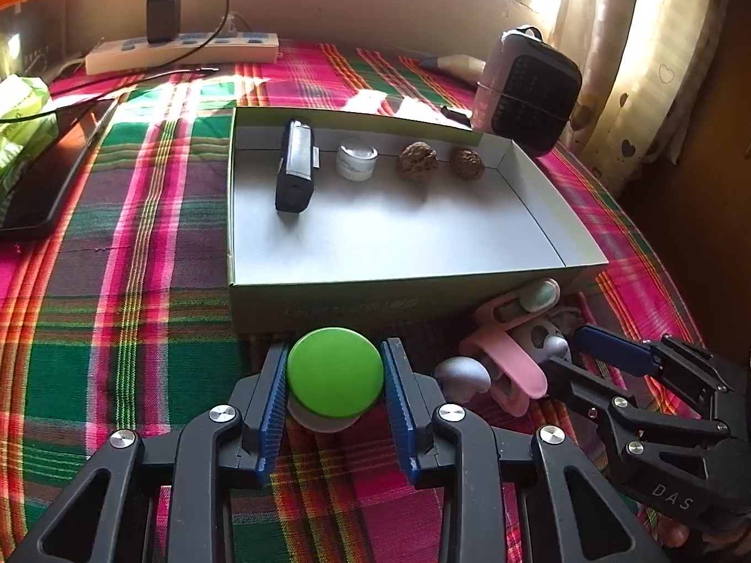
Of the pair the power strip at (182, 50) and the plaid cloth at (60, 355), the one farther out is the power strip.
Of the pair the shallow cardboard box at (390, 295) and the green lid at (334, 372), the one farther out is the shallow cardboard box.
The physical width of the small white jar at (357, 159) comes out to 27 mm.
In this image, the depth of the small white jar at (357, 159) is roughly 213 mm.
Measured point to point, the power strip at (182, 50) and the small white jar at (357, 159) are 285 mm apart.
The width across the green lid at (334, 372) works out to 29 mm.
